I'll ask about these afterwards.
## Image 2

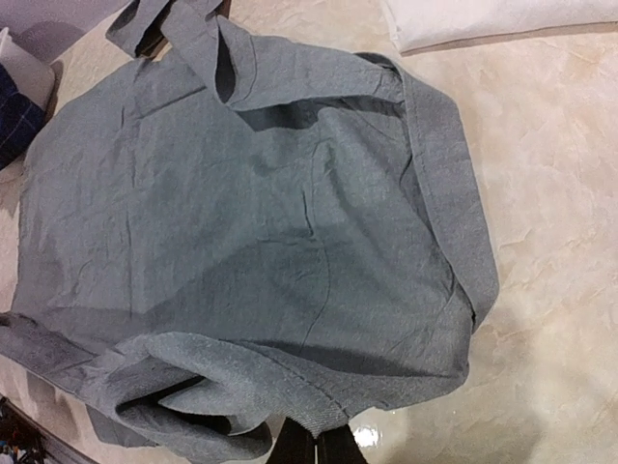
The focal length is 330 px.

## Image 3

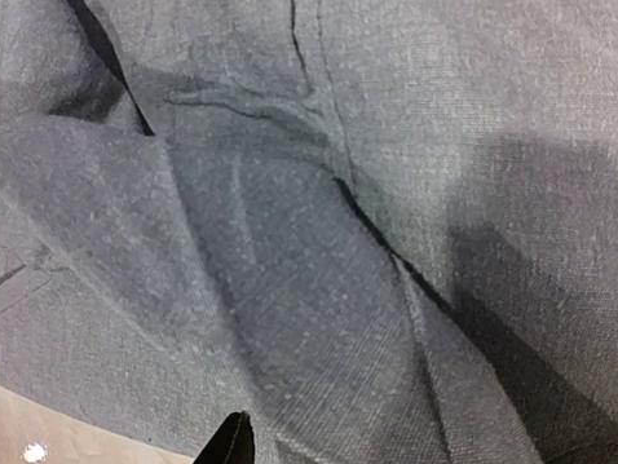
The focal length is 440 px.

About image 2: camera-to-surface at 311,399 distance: 3.2 inches
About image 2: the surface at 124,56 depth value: 14.7 inches
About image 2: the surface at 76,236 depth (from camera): 13.0 inches
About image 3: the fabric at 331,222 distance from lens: 4.1 inches
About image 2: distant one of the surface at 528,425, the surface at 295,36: the surface at 295,36
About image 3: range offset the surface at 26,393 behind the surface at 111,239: 1.8 inches
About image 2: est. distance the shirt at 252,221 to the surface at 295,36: 7.2 inches
